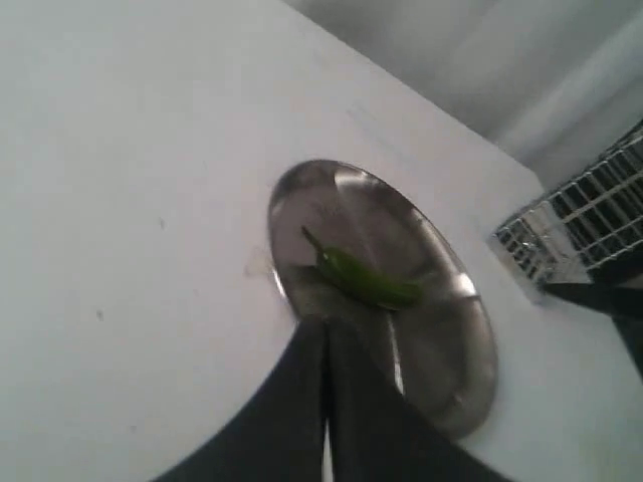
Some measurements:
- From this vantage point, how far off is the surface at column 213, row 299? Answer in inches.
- 11.2 in
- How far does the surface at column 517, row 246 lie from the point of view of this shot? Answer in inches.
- 25.4 in
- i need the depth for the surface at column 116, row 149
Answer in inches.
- 12.0 in
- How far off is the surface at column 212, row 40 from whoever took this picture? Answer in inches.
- 19.1 in
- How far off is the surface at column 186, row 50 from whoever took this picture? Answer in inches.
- 17.3 in
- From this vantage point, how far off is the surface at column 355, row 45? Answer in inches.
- 30.8 in
